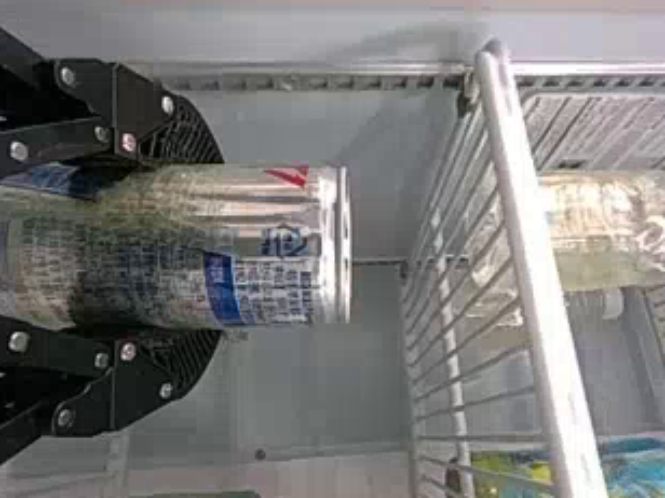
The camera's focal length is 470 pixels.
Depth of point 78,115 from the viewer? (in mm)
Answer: 125 mm
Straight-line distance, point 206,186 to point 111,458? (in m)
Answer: 0.407 m
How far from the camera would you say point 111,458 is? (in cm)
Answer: 45.2 cm
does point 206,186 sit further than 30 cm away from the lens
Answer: no
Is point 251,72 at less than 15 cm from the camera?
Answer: no
